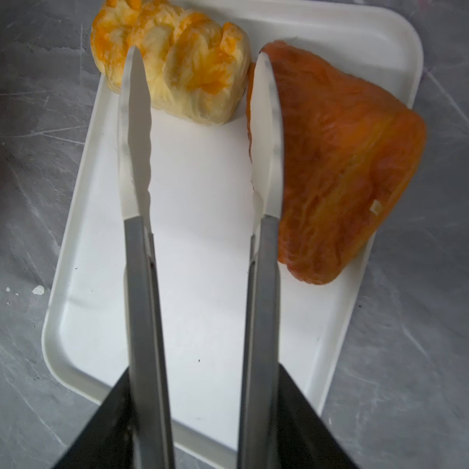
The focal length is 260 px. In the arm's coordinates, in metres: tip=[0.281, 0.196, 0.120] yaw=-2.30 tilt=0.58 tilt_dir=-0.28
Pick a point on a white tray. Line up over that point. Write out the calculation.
White tray: at (364, 38)
Spot straight below the gripper: (200, 376)
Gap right in the picture: about 0.086 m
Gap up in the picture: about 0.172 m
Picture right, in the arm's axes = (cos(yaw), sin(yaw)) = (cos(-2.30), sin(-2.30)) = (-0.666, -0.746)
Picture up, in the arm's axes = (-sin(yaw), cos(yaw)) = (0.746, -0.666)
Move = gap right * picture right + gap up * picture up = 0.086 * (-0.666, -0.746) + 0.172 * (0.746, -0.666) = (0.071, -0.179) m
New position = tip + move = (0.281, 0.196) + (0.071, -0.179) = (0.352, 0.017) m
Length of the move = sqrt(0.071^2 + (-0.179)^2) = 0.193 m
Lined up to begin with (within 0.02 m)? 0.193 >= 0.02, so no
